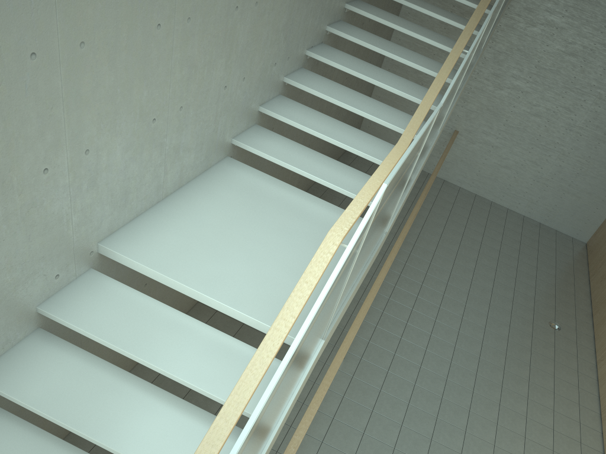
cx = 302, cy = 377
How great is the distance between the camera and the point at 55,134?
7.95 feet

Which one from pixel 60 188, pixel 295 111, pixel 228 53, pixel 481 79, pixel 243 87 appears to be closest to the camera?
pixel 60 188

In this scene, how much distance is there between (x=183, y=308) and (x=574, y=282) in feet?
21.0

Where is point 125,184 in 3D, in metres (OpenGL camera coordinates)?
(-1.12, 1.21, -3.15)

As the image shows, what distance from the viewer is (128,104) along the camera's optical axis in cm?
282

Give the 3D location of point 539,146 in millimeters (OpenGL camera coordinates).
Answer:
(4037, 3939, -8586)

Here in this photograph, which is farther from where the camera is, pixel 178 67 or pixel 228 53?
pixel 228 53

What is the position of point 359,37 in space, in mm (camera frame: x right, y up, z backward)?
(593, 3570, -5276)

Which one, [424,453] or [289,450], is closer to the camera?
[289,450]

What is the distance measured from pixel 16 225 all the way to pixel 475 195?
8.73m

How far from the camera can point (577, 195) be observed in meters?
8.84

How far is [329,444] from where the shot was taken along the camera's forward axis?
15.1 feet

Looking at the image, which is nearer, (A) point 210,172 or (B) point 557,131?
(A) point 210,172

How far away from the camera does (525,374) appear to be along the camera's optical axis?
6.12 m

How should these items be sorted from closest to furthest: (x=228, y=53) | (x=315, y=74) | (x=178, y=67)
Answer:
(x=178, y=67) → (x=228, y=53) → (x=315, y=74)

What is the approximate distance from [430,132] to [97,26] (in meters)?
2.32

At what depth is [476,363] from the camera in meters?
6.00

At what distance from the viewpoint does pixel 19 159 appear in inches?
90.0

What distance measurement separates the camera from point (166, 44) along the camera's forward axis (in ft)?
9.51

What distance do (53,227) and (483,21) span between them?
26.5 ft

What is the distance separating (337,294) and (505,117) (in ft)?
25.8

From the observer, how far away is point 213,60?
346 centimetres

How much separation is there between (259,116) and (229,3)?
1.34m
